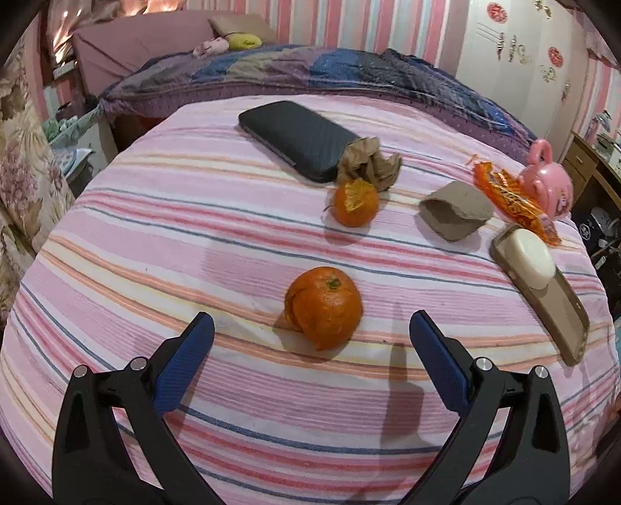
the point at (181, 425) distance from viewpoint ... 7.7 cm
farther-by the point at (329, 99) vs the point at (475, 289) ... 16.2 cm
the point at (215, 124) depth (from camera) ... 25.8 cm
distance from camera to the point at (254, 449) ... 7.5 cm
